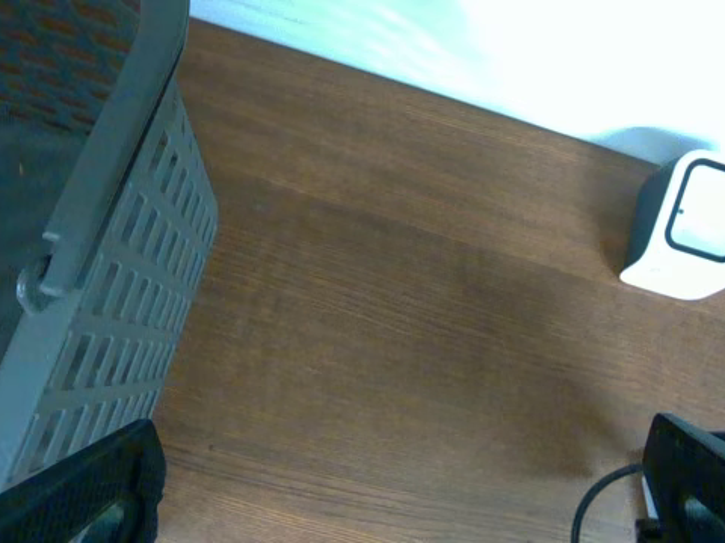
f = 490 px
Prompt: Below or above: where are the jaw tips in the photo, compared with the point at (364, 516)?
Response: above

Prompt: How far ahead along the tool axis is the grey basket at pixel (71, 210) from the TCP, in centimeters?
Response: 9.5 cm

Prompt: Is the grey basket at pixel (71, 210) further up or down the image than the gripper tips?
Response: up

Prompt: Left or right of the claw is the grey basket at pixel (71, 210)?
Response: left

